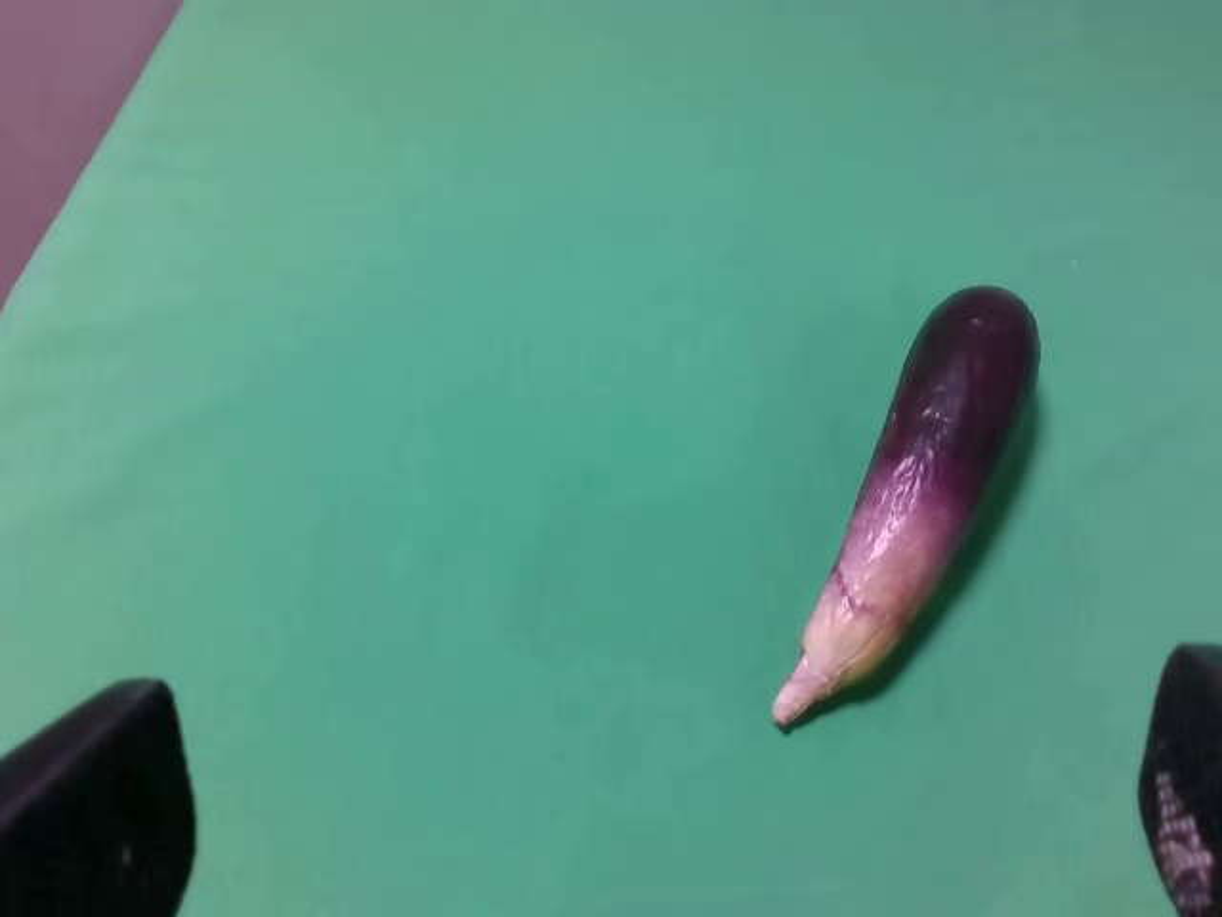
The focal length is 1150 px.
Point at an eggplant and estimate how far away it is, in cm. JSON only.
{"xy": [965, 386], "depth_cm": 36.9}
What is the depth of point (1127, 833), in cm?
9.7
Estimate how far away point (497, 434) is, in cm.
39.7
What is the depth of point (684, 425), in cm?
40.4
